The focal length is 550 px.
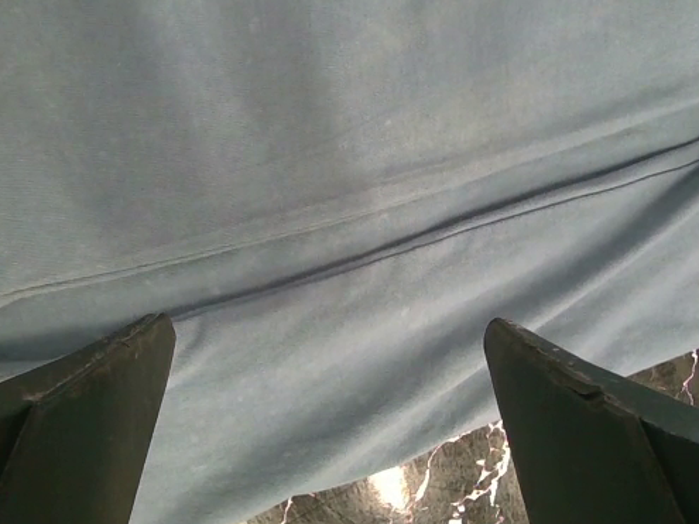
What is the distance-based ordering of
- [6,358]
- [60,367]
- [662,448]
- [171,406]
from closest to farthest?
[662,448]
[60,367]
[6,358]
[171,406]

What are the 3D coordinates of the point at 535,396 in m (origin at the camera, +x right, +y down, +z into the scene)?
(0.039, 0.028, 0.116)

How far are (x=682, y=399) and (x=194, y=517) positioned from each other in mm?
262

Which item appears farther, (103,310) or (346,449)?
(346,449)

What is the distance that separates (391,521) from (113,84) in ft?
0.77

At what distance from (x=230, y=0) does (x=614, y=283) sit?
0.665 feet

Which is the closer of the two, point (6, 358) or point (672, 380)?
point (6, 358)

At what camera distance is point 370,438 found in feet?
0.82

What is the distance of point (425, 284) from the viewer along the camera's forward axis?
9.05 inches

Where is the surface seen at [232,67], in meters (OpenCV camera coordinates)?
(-0.039, -0.064, 0.180)

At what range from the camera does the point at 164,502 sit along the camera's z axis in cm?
23.3

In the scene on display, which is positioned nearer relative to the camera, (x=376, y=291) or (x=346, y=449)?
(x=376, y=291)

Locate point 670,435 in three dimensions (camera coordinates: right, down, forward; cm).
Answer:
(4.2, 2.3, 7.3)

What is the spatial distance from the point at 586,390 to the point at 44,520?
9.1 centimetres

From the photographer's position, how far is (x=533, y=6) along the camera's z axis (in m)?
0.20

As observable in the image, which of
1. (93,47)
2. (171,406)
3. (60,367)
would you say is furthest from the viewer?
(171,406)

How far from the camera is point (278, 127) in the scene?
0.628 feet

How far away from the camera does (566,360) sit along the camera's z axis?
110 millimetres

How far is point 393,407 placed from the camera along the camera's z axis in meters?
0.25

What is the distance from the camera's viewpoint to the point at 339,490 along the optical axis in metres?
0.26

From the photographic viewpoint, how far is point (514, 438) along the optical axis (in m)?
0.13

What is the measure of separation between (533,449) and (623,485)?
3.7 centimetres
